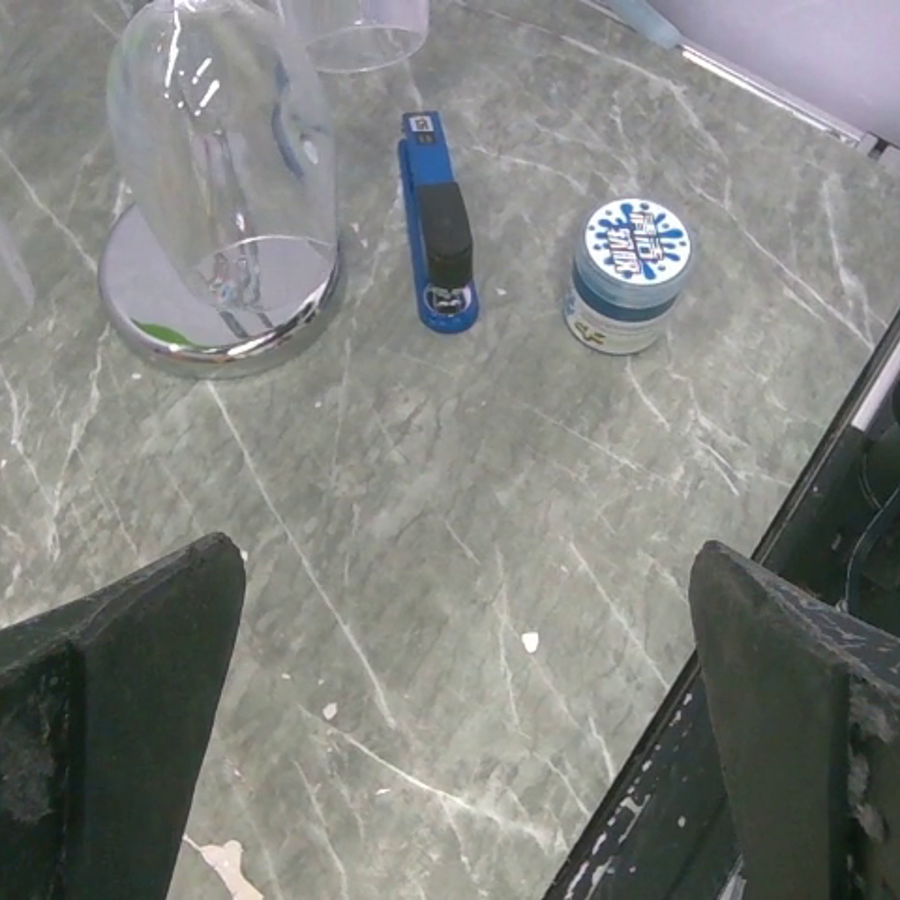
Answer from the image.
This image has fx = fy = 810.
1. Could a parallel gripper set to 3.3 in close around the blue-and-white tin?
Yes.
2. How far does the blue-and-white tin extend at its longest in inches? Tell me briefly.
Measured end to end, the blue-and-white tin is approximately 3.5 in.
